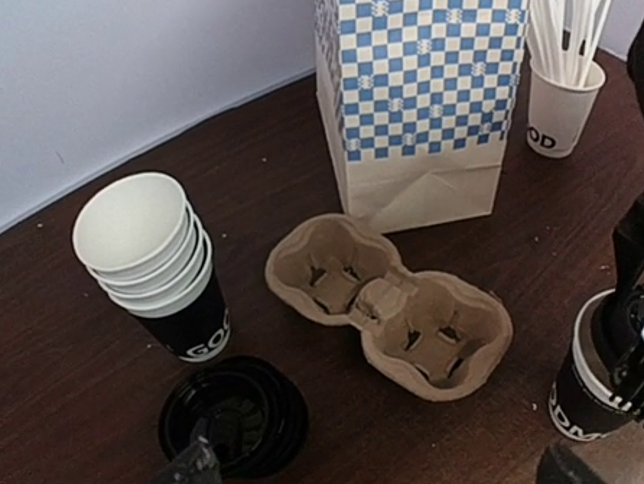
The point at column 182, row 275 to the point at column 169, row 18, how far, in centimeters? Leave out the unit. 41
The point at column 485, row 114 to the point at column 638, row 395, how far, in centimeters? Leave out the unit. 29
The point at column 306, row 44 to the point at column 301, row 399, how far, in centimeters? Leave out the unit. 55
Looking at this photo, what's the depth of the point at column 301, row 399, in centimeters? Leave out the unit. 36
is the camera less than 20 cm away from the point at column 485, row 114 No.
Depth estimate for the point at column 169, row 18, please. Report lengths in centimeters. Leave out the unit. 57
